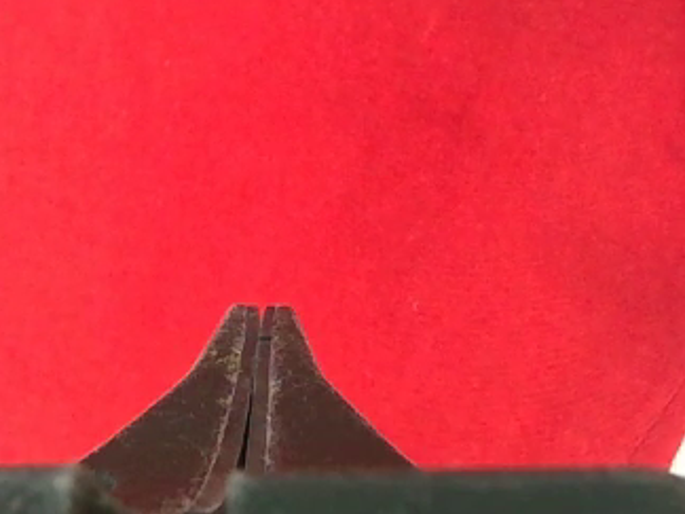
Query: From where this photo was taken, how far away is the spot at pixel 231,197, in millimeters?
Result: 332 millimeters
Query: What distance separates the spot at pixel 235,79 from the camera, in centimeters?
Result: 31.7 centimeters
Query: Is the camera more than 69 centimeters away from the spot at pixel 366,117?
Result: No
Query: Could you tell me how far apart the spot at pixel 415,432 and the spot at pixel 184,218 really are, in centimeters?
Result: 12.7 centimeters
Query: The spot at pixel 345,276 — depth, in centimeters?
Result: 32.2 centimeters
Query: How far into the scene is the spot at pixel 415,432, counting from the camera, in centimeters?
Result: 32.8 centimeters
